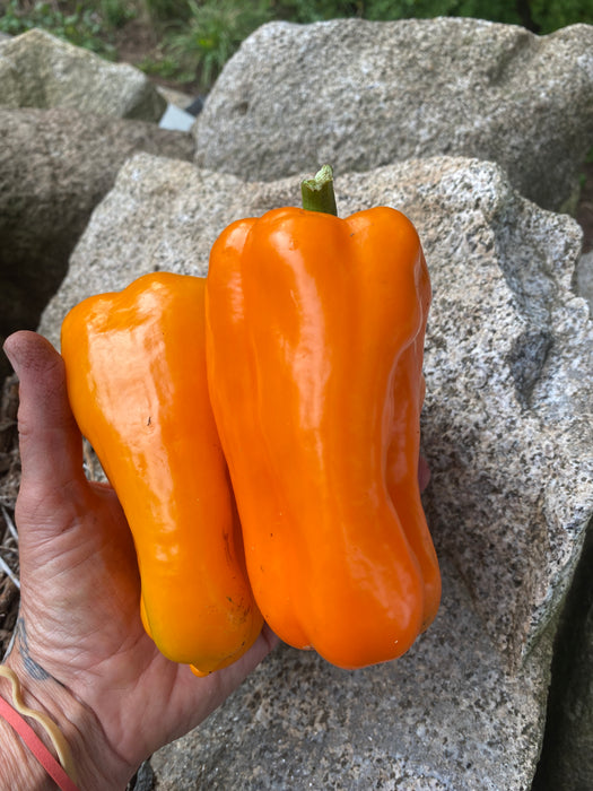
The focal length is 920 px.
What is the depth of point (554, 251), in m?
0.45
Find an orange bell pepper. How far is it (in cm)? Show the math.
Pixel: (328, 422)
Opposite edges: (314, 184), (351, 666)
Apparent size = sqrt((351 - 314)^2 + (666 - 184)^2) = 483 px
Physical size: about 17.2 cm
Depth = focal length * physical size / apparent size = 920 * 17.2 / 483 = 32.8 cm
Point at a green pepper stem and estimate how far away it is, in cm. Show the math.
Pixel: (320, 192)
Opposite edges: (320, 210), (323, 165)
Apparent size = sqrt((323 - 320)^2 + (210 - 165)^2) = 45 px
Physical size: about 1.7 cm
Depth = focal length * physical size / apparent size = 920 * 1.7 / 45 = 34.8 cm
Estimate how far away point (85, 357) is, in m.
0.36
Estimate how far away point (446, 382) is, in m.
0.42
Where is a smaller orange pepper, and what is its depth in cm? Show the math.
Pixel: (164, 462)
Opposite edges: (123, 293), (215, 669)
Apparent size = sqrt((215 - 123)^2 + (669 - 293)^2) = 387 px
Physical size: about 14.7 cm
Depth = focal length * physical size / apparent size = 920 * 14.7 / 387 = 34.9 cm
